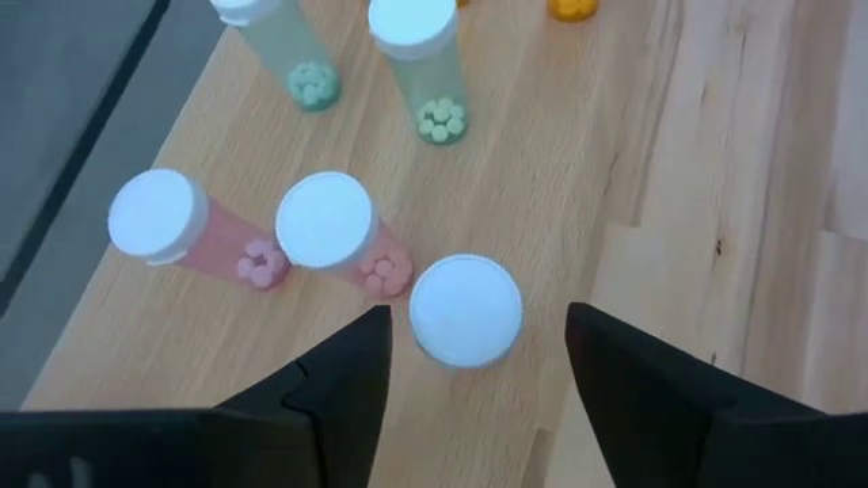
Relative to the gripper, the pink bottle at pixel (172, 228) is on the left.
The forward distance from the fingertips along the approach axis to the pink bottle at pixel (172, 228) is 1.7cm.
